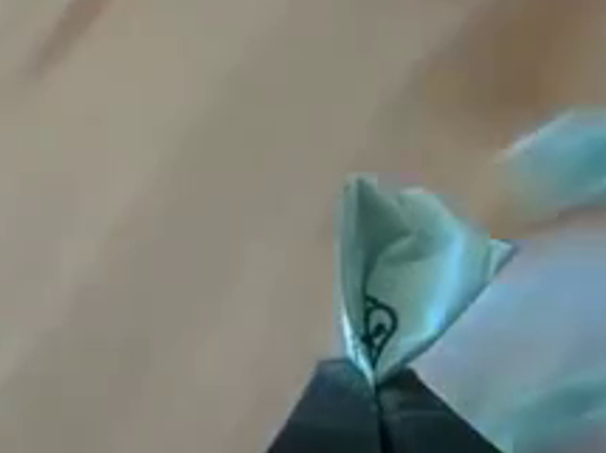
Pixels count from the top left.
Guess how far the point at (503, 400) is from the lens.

Around 26.5 centimeters

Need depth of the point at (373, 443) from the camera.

Around 8.4 centimeters

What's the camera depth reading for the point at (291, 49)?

Around 29.3 centimeters

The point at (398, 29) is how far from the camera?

Around 30.1 centimeters

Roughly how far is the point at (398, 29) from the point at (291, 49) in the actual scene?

Around 3.7 centimeters

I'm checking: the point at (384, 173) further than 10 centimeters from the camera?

Yes

